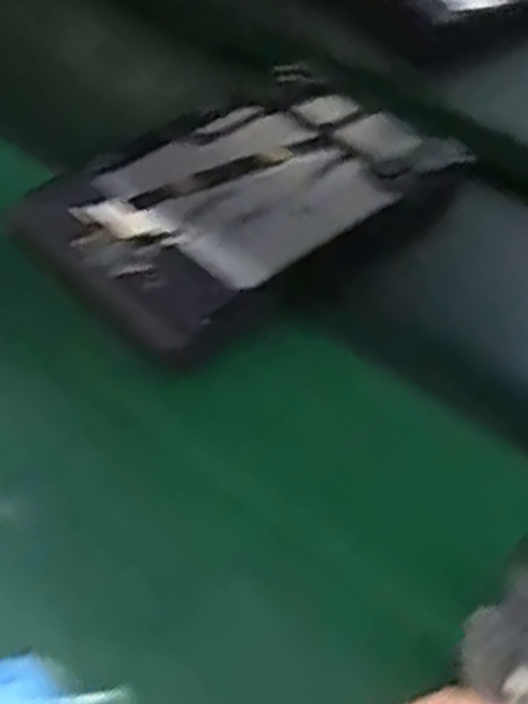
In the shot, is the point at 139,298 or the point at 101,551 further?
the point at 139,298

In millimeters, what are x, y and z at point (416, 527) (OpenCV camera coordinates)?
(78, 88, 539)

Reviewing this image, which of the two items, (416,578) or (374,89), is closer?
(416,578)

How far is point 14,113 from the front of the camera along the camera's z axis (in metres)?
1.178

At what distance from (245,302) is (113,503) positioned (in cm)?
12.8

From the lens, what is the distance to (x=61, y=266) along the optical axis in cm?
54.5

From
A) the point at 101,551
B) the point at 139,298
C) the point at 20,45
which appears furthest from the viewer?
the point at 20,45

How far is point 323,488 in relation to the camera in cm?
53.5

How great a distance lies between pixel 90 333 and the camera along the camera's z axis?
52.9cm

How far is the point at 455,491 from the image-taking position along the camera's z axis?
0.551 meters

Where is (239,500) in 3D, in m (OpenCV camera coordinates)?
(-0.013, 0.073, 0.522)

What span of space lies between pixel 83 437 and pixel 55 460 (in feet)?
0.056

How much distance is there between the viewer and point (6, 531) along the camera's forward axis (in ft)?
1.562

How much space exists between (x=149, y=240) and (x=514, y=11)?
42.3 centimetres

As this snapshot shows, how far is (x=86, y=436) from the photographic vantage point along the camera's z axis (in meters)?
0.501

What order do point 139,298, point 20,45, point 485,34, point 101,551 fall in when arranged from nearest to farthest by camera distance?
point 101,551 < point 139,298 < point 485,34 < point 20,45

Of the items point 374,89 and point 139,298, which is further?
point 374,89

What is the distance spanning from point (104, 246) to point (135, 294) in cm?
3.9

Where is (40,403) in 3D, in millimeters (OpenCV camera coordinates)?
(-111, 25, 507)

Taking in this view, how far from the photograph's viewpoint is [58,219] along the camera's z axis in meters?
0.580

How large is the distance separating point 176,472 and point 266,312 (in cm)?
10.1

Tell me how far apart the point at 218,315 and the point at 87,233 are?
95 mm

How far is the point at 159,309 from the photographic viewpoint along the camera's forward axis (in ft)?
1.768
